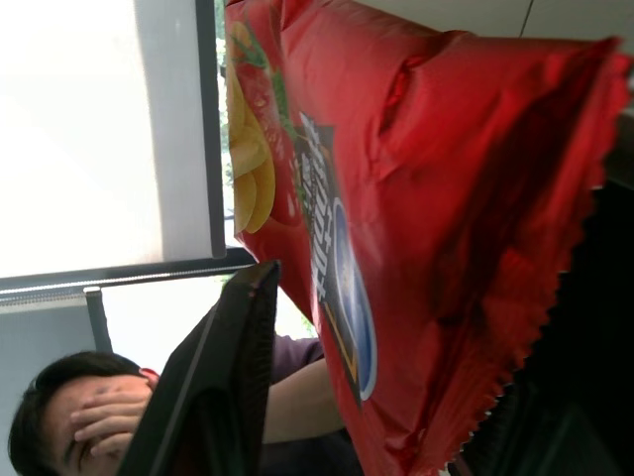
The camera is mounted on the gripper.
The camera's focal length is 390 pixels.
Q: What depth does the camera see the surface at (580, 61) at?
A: 4 cm.
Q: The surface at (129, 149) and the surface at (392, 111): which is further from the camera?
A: The surface at (129, 149).
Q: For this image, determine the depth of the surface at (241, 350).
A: 7 cm.
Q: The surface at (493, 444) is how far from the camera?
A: 6 cm.
